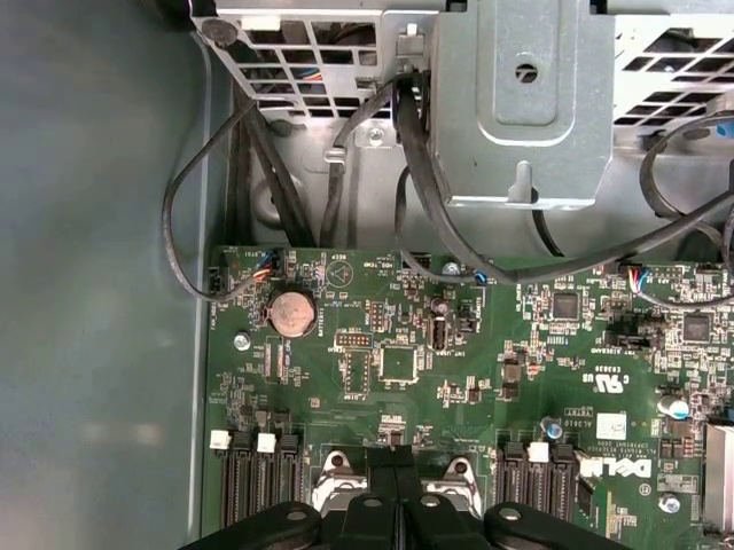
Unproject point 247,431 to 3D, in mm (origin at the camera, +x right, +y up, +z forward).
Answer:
(-50, -65, 194)

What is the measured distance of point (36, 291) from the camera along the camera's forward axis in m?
0.110

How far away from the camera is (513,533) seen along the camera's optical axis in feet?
0.307

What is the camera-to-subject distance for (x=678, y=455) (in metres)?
0.199

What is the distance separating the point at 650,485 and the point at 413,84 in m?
0.199

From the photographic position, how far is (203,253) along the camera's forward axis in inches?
8.03

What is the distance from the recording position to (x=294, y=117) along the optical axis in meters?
0.215

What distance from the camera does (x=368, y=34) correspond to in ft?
0.474

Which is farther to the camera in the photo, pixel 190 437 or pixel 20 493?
pixel 190 437

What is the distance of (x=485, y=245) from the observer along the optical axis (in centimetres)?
21.8

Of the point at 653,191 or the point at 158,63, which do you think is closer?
the point at 158,63

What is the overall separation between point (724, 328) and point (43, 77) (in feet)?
0.868

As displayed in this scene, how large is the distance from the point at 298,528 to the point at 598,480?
16.5 centimetres

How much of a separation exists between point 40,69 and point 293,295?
121 millimetres

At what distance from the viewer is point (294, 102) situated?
19.8 cm

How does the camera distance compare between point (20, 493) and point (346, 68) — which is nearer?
point (20, 493)

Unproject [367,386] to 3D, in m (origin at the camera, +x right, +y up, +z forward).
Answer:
(0.001, -0.049, 0.207)

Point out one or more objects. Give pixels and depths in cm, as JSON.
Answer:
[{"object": "perforated grey sheet-metal drive cage", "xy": [522, 103], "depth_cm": 12.4}, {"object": "round silver coin cell battery", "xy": [293, 311], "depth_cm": 20.3}]
